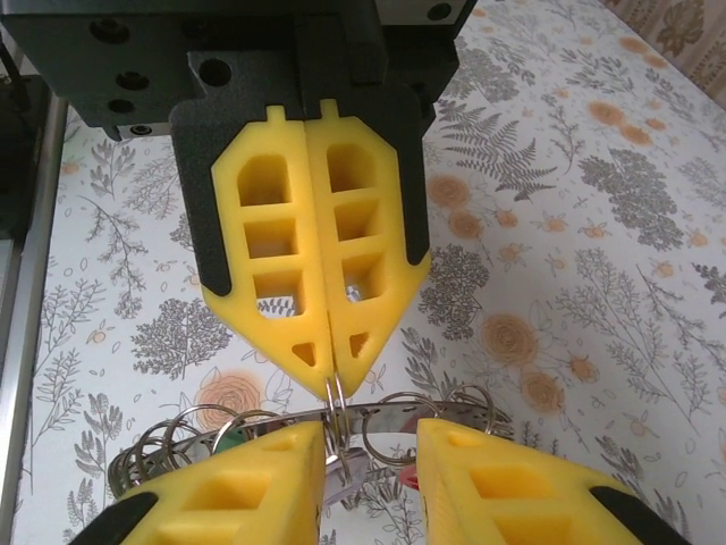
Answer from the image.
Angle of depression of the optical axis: 55°
